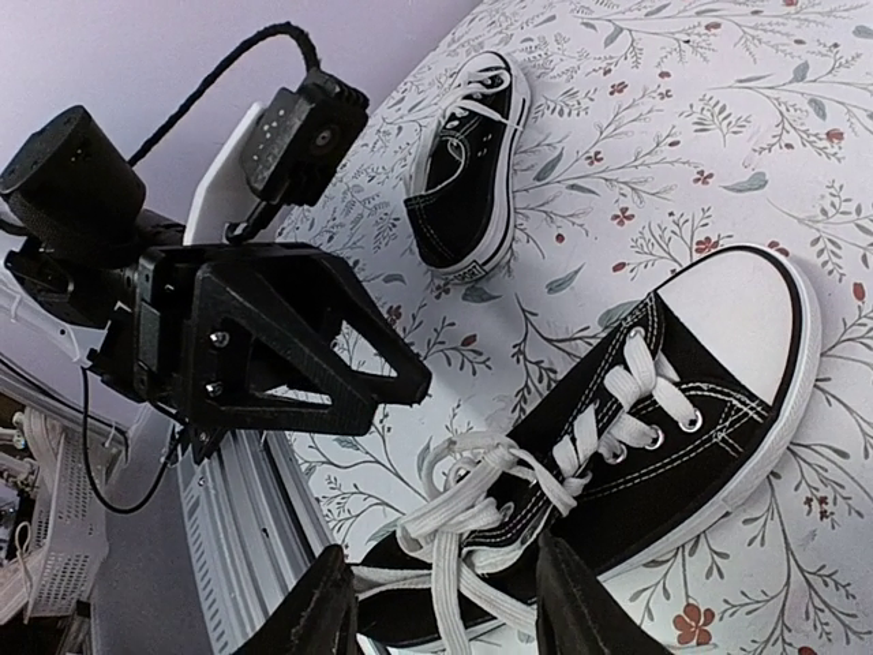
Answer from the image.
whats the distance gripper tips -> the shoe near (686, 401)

106mm

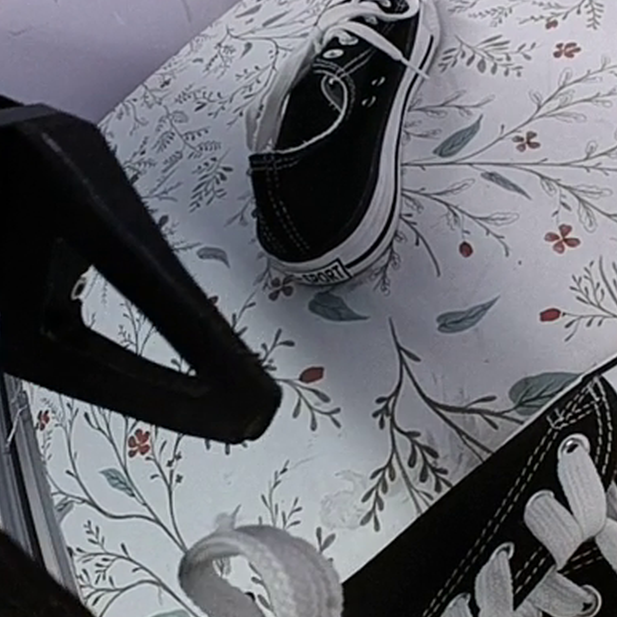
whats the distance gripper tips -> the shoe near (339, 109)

212mm

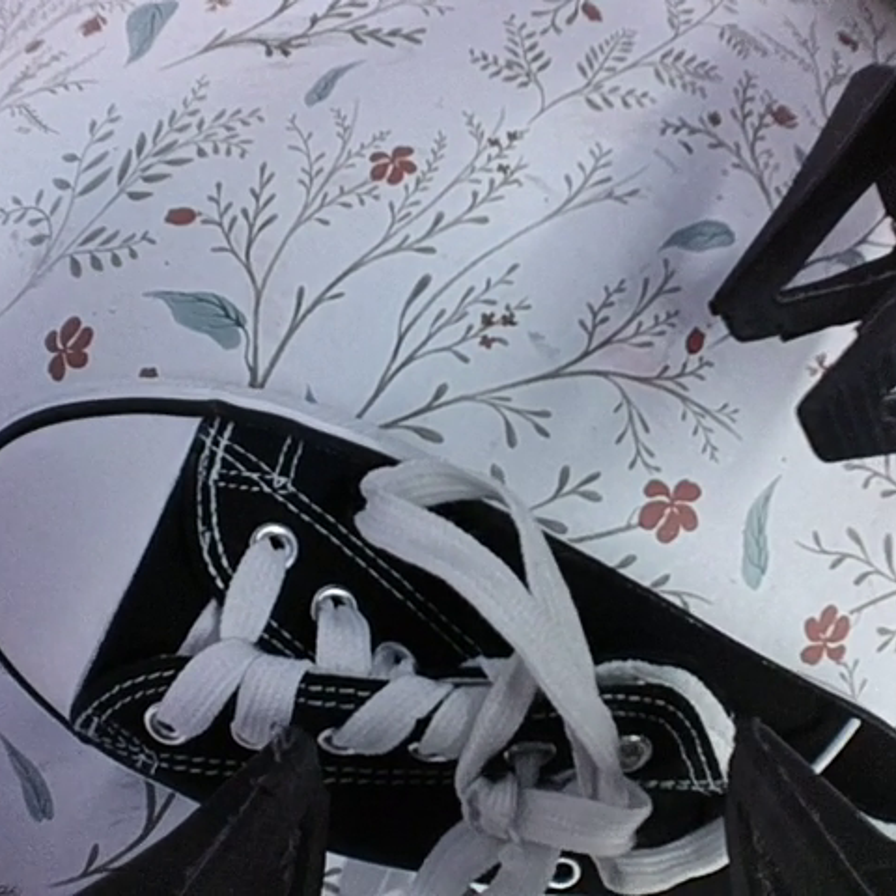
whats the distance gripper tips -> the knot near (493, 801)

12mm

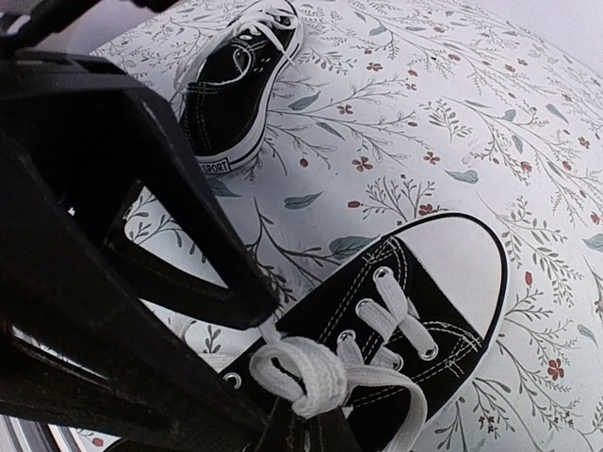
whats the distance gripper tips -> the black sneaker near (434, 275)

81mm

